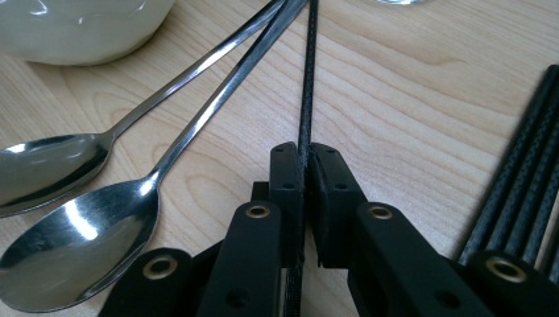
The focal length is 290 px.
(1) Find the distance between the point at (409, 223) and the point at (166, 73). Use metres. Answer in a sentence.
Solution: The vector from the point at (409, 223) to the point at (166, 73) has a length of 0.125 m.
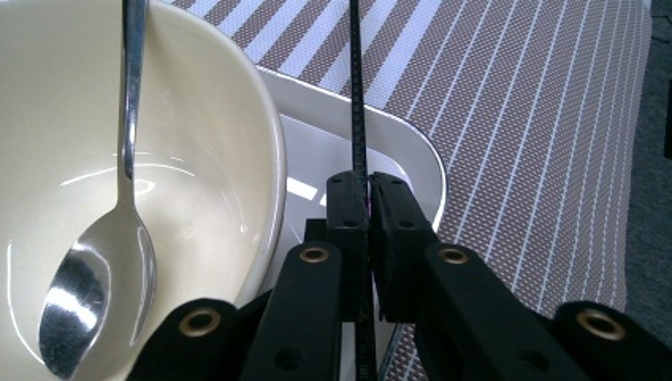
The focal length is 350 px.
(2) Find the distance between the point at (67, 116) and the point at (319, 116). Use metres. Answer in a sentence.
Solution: The vector from the point at (67, 116) to the point at (319, 116) has a length of 0.092 m.
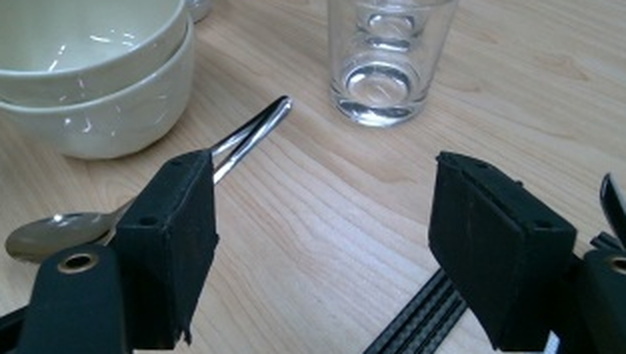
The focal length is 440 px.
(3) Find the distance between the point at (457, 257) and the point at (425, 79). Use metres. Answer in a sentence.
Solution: The vector from the point at (457, 257) to the point at (425, 79) has a length of 0.184 m.
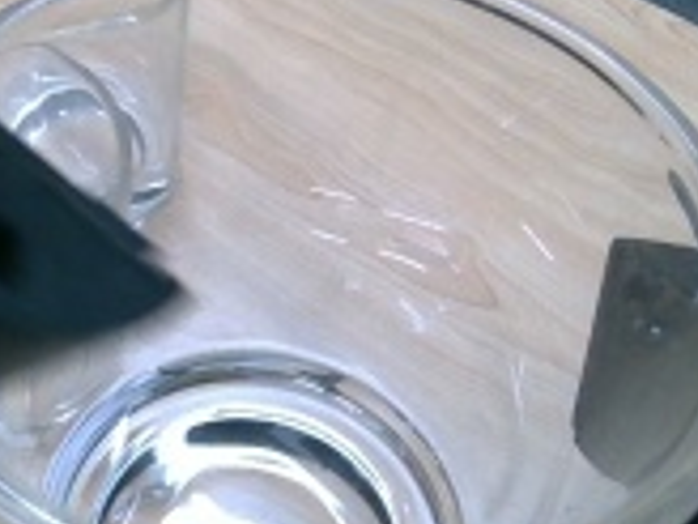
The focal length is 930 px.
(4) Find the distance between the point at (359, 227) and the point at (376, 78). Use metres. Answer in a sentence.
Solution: The vector from the point at (359, 227) to the point at (376, 78) has a length of 0.020 m.
